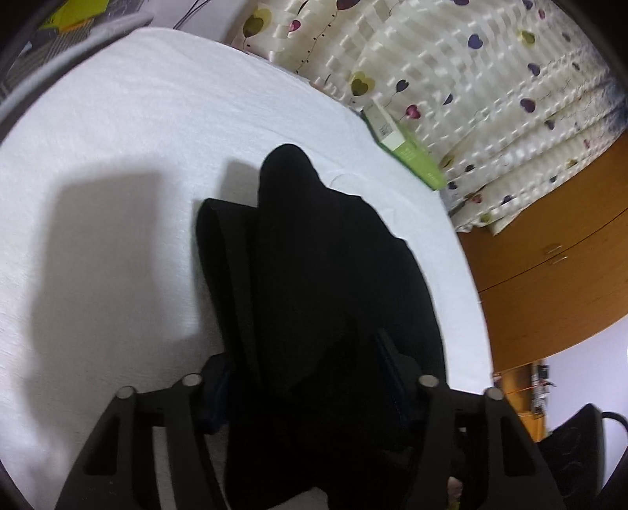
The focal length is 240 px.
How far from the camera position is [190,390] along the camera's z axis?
0.216 ft

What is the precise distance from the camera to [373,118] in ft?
1.363

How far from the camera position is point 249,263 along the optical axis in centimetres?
11.3

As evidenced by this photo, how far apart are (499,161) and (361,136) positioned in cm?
69.5

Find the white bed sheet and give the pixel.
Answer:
(118, 137)

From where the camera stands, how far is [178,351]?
0.095 meters

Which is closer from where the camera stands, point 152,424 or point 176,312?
point 152,424

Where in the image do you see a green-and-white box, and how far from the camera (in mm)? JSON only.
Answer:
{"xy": [404, 153], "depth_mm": 415}

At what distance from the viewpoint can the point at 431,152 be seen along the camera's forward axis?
0.694 meters

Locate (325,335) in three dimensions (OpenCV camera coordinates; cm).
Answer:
(0.8, 3.1, 11.4)

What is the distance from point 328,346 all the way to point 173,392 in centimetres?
7.3

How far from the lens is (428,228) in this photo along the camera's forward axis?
0.374 metres

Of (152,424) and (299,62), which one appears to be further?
(299,62)

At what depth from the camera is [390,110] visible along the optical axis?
1.771ft

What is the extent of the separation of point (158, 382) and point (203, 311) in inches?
1.66

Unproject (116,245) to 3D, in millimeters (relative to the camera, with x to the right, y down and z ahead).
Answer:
(-96, -12, 91)

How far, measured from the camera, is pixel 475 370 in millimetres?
311

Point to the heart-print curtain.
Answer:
[471,79]

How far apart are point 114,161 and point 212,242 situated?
3.49 inches

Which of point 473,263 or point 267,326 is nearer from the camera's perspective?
point 267,326

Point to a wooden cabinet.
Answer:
(550, 275)
